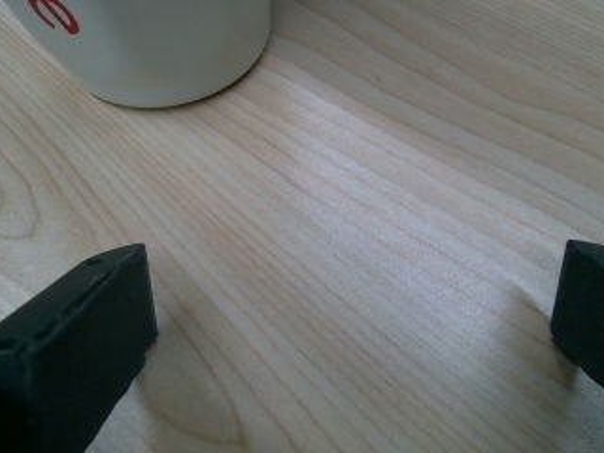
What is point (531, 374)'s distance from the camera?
89mm

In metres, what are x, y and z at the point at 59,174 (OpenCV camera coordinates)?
(-0.068, -0.015, 0.117)

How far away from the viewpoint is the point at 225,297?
9.9cm

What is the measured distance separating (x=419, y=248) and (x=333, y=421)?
0.151ft

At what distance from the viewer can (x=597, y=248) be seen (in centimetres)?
7.3

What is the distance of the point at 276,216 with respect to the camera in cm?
10.9

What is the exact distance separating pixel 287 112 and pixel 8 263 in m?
0.085

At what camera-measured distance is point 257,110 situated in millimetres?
125

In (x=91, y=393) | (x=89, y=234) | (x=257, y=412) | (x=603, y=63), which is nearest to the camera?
(x=91, y=393)

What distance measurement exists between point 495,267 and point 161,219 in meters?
0.086

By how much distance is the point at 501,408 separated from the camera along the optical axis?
0.086 meters

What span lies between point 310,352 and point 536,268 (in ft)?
0.196

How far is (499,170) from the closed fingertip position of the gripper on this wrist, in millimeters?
48

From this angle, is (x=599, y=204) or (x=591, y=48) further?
(x=591, y=48)

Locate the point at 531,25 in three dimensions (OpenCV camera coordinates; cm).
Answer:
(8.0, -7.0, 14.0)

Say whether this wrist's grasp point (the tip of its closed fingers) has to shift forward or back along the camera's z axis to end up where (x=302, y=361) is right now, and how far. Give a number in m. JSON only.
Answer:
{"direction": "back", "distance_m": 0.020}

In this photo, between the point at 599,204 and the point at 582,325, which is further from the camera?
the point at 599,204

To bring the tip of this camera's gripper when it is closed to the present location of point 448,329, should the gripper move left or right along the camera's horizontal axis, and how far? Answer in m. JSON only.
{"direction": "right", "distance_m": 0.021}

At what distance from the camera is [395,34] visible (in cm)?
13.9

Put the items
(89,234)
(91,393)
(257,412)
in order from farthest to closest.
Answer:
(89,234) > (257,412) > (91,393)

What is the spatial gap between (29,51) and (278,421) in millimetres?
142

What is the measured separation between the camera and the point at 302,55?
0.445 feet

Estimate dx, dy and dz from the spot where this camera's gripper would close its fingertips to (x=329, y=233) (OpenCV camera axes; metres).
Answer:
(-0.006, -0.005, -0.006)

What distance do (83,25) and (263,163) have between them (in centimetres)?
5.3

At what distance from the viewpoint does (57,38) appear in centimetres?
10.3

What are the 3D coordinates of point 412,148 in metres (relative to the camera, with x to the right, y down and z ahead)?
(0.032, -0.023, 0.117)

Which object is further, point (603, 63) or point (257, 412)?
point (603, 63)
